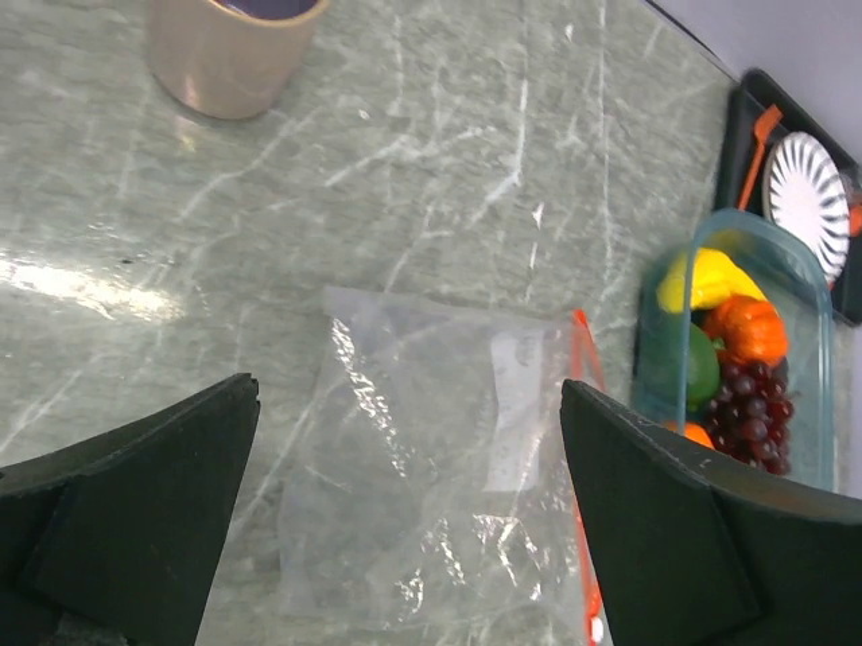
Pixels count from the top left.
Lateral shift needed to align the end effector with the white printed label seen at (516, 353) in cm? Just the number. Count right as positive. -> 7.8
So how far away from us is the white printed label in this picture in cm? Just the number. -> 45.0
